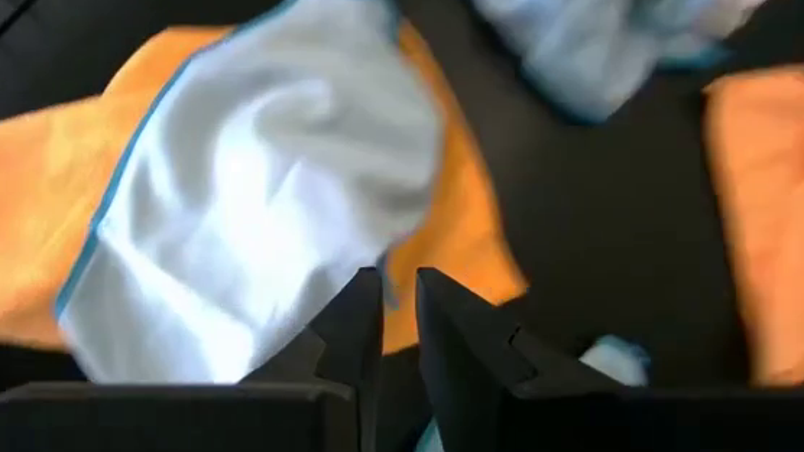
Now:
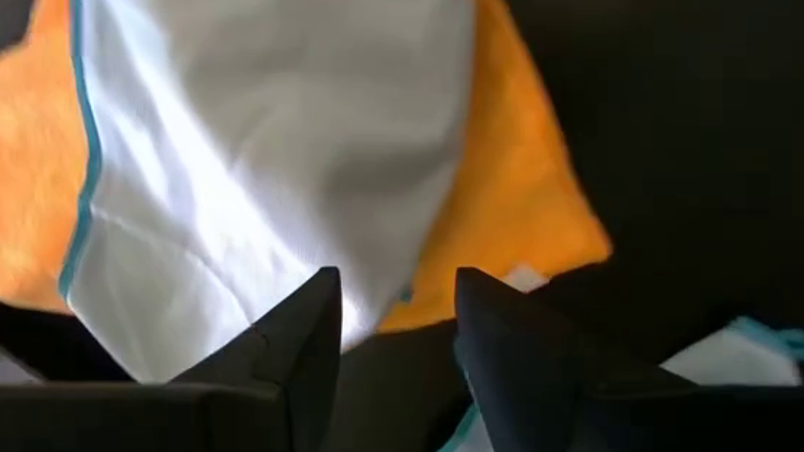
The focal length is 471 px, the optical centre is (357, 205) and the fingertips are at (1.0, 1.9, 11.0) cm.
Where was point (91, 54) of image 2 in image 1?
[163, 112]
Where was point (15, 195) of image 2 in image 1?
[41, 217]
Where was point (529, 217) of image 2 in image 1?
[475, 260]
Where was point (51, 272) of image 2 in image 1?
[59, 290]
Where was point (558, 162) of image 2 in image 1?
[494, 225]
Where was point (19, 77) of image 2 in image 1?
[103, 117]
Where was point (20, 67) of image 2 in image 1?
[111, 109]
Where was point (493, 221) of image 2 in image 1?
[451, 262]
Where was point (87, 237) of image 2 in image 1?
[90, 258]
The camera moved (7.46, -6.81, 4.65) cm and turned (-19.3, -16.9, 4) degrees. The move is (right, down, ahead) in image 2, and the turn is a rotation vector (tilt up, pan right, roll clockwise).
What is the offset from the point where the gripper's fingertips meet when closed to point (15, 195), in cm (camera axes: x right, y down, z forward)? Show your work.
Match in image 1: (41, 217)
Lens distortion: small
Without the rotation = (41, 217) rotated by (19.3, 16.9, -4) degrees = (202, 78)
Parallax in x = 202 − 15 = 187 px
Pixels from centre = 202 − 357 = -155 px
Depth = (focal length × move right − pixels from centre × move ahead) ÷ parallax = (471 × 7.46 − (-155) × 4.65) ÷ 187 = (3513.66 − (-720.75)) ÷ 187 = 4234.41 ÷ 187 = 22.6 cm
Right of the camera ≈ -16.7 cm
Down from the camera ≈ -0.5 cm
From the fingertips = (right, down, depth) − fingertips = (-16.7, -0.5, 22.6) − (1.0, 1.9, 11.0) = (-17.7, -2.4, 11.6) cm
Would the fingertips close on that exact spot? no
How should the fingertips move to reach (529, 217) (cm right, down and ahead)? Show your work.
Match in image 1: (475, 260)
Lens distortion: small
Without the rotation = (475, 260) rotated by (19.3, 16.9, -4) degrees = (644, 79)
Parallax in y = 79 − 217 = -138 px
Pixels from centre = 79 − 205 = -126 px
Depth = (focal length × move down − pixels from centre × move ahead) ÷ parallax = (471 × (-6.81) − (-126) × 4.65) ÷ (-138) = (-3207.51 − (-585.9)) ÷ (-138) = -2621.61 ÷ (-138) = 19.0 cm
Right of the camera = (x − centre x) × depth ÷ focal length = (529 − 357) × 19.0 ÷ 471 = 6.9 cm
Down from the camera = (y − centre y) × depth ÷ focal length = (217 − 205) × 19.0 ÷ 471 = 0.5 cm
From the fingertips = (right, down, depth) − fingertips = (6.9, 0.5, 19.0) − (1.0, 1.9, 11.0) = (5.9, -1.4, 8.0) cm
Would the fingertips close on that exact spot? no
